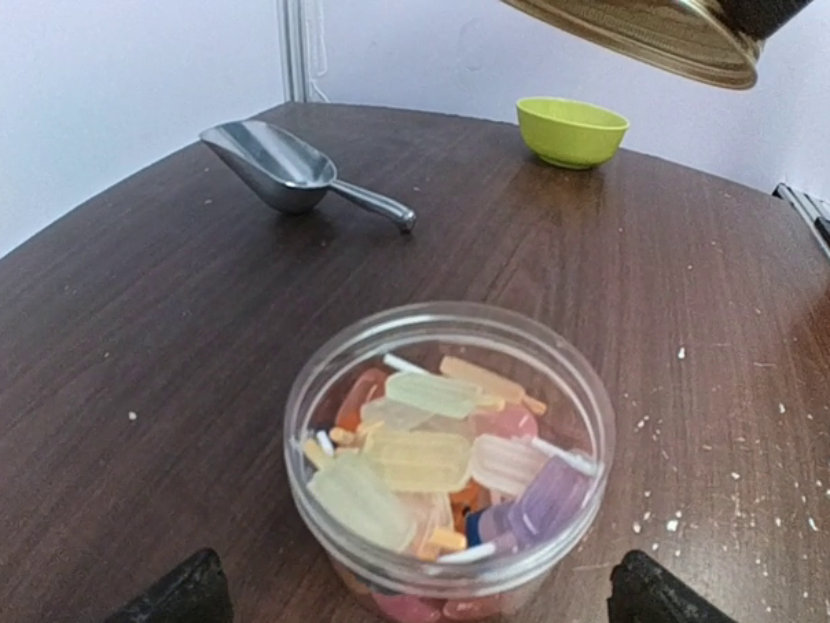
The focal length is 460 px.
To line the hand up with the yellow-green bowl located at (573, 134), how far left or right, and how far up or down? (in inches)
Answer:
5.3 inches right; 4.2 inches up
What distance along the pointing axis separates the jaws from the gold lid? (in inches)
Answer:
1.0 inches
With depth held fixed, what translation aligns the gripper with the jar? (in inches)
Answer:
0.7 inches right; 1.2 inches up
In the wrist camera image, what side-to-side and up-down translation aligns the tool tip with the gold lid? (in inches)
Answer:
2.1 inches right; 4.5 inches up
how much do we translate the arm in the plane at right angles to the fingers to target the metal scoop
(in inches)
Answer:
3.8 inches left; 3.1 inches up
